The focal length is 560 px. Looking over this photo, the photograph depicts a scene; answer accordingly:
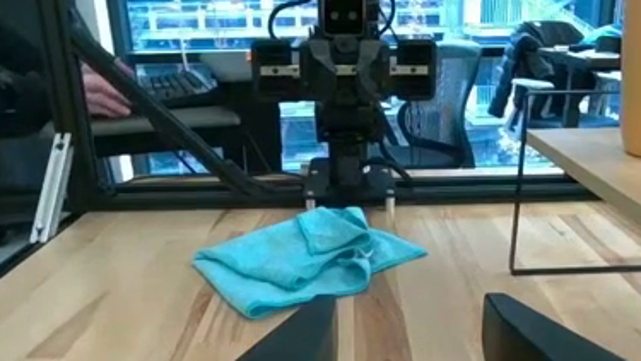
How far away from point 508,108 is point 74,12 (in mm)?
3085

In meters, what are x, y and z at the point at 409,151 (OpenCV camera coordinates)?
(0.484, -0.153, 2.975)

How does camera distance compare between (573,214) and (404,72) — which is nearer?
(404,72)

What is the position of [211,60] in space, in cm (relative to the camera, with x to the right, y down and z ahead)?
(-27.5, -30.2, 146.3)

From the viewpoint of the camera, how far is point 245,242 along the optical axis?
2.040ft

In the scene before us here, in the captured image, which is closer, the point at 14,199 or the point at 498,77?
the point at 14,199

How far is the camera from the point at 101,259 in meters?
0.630

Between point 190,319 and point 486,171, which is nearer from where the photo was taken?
point 190,319

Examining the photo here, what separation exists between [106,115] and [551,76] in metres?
2.729

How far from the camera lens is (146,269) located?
23.58 inches

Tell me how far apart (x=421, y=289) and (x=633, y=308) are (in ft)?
0.634

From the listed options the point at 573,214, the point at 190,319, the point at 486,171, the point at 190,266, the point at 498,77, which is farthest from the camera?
the point at 498,77

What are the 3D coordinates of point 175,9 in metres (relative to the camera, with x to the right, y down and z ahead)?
(-0.899, -1.062, 3.630)

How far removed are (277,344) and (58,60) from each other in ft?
2.428

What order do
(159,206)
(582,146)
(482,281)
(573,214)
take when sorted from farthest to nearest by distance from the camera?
(159,206), (573,214), (482,281), (582,146)

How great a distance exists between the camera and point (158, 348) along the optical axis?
0.449m

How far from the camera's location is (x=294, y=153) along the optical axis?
1175 mm

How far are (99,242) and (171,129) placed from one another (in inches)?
7.12

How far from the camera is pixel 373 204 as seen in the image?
2.497 feet

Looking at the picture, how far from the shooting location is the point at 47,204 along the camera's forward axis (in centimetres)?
71.3

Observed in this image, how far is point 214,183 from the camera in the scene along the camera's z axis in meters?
0.838

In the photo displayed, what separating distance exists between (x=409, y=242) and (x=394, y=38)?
0.230 meters

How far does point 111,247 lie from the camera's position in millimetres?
663
